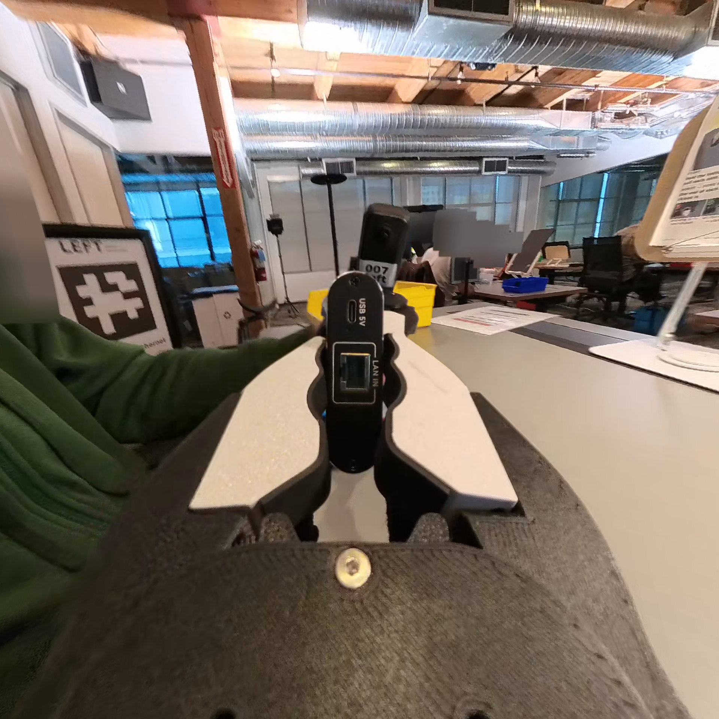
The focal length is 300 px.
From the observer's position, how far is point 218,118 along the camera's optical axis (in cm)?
260.2

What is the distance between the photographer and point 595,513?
0.720ft

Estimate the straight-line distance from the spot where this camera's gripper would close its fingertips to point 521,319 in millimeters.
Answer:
774

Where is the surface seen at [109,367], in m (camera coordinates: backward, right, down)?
(-0.373, -0.309, 0.010)

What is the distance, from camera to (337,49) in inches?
93.50

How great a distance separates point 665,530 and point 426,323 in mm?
612

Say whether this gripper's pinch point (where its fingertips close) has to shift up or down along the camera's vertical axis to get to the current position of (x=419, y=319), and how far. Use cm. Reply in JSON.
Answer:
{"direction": "up", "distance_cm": 9.2}

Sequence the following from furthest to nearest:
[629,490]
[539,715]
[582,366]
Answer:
[582,366], [629,490], [539,715]

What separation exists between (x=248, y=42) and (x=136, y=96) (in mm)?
1386

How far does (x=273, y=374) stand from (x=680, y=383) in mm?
538

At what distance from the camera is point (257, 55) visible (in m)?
3.61

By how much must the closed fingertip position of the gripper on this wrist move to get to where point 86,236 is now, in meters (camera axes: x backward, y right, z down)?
(-0.425, -0.514, -0.223)

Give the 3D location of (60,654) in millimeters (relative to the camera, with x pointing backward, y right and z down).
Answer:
(-44, -44, 43)

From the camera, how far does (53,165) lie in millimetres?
2417

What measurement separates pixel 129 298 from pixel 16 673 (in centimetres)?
62.3

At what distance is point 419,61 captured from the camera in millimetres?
3589

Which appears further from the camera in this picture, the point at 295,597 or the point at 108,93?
the point at 108,93

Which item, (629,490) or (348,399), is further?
(629,490)

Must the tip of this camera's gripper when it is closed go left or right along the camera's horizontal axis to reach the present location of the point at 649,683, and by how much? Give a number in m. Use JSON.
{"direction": "right", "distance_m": 0.041}

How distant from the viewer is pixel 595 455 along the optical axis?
0.910 feet

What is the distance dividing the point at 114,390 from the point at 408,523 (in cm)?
38.2

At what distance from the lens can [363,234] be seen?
0.954 feet

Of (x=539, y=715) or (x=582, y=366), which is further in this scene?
(x=582, y=366)

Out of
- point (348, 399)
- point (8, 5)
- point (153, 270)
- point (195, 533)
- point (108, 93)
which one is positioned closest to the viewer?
point (195, 533)

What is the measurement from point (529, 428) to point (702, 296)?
20.587ft

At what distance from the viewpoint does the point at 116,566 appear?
0.176 feet

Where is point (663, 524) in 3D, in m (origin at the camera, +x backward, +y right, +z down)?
(-0.207, 0.208, 0.113)
